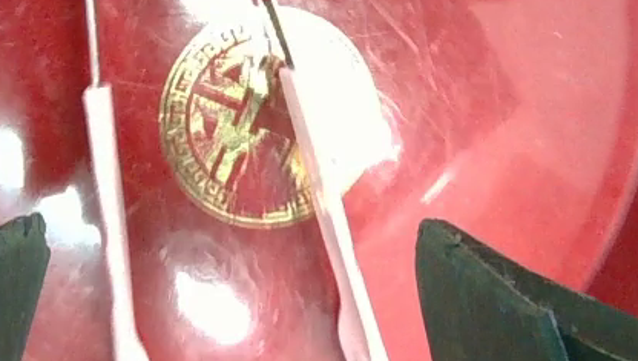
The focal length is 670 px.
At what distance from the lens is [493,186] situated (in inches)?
9.53

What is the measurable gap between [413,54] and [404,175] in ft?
0.135

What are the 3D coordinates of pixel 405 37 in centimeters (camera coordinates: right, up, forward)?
(2.7, 4.6, 21.6)

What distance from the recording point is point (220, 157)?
0.693 feet

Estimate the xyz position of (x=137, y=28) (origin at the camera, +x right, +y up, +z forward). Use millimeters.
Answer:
(-54, 45, 193)

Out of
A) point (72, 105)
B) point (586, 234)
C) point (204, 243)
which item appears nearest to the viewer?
point (72, 105)

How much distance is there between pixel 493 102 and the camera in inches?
9.13

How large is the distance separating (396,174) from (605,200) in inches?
3.30

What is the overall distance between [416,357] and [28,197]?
15.0cm

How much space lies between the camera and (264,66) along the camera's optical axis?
207 mm

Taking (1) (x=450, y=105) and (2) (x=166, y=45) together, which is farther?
(1) (x=450, y=105)

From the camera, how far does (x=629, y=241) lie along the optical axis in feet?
0.834

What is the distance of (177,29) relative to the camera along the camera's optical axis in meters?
0.197

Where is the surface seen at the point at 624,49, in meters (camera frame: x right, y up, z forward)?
(0.106, 0.046, 0.239)

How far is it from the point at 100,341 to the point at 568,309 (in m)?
0.168

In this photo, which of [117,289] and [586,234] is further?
[586,234]

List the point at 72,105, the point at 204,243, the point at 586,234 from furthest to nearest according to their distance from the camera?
1. the point at 586,234
2. the point at 204,243
3. the point at 72,105

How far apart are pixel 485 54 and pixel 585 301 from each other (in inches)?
5.52

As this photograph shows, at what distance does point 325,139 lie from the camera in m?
0.219

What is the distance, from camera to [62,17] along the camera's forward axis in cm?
18.7

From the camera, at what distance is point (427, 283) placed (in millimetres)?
144

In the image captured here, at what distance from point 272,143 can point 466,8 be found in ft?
0.253
